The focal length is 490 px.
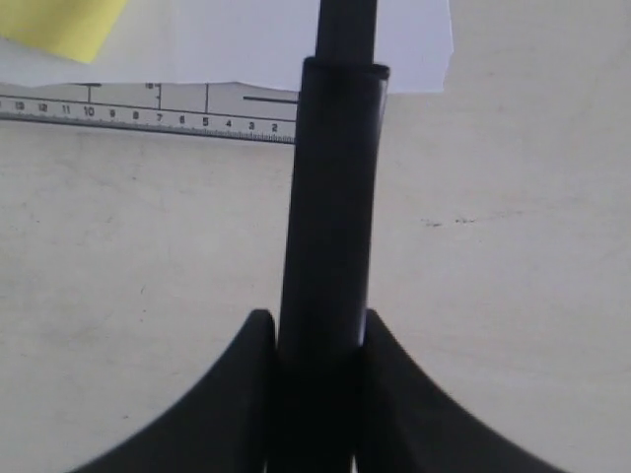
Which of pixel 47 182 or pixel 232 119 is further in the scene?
pixel 47 182

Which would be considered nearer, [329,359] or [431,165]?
[329,359]

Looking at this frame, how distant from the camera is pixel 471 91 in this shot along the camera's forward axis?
0.811 ft

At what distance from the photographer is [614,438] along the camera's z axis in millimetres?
277

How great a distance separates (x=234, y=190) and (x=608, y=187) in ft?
0.637

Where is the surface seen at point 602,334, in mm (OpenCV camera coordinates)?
(158, 68, 267)

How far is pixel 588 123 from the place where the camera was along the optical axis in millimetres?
249

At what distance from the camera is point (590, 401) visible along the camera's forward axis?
0.273 metres

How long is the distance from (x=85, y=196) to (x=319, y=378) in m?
0.211

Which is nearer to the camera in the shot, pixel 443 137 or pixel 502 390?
pixel 443 137

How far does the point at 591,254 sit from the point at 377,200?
0.382 feet

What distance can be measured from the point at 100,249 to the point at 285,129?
0.126 metres

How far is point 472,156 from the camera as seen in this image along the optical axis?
9.94 inches

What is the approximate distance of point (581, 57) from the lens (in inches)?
9.60

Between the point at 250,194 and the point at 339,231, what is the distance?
17.5 cm

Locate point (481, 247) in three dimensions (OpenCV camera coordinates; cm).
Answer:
(9.1, 2.0, 26.0)

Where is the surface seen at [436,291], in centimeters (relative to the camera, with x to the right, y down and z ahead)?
(6.8, 4.4, 26.4)

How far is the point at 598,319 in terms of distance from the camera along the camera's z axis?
265 mm

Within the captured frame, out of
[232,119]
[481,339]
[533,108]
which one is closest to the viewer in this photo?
[232,119]

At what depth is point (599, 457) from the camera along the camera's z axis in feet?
0.914

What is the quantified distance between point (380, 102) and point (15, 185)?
23.9cm

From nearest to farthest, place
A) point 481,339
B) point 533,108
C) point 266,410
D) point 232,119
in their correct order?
point 266,410 → point 232,119 → point 533,108 → point 481,339

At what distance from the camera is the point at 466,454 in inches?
2.51
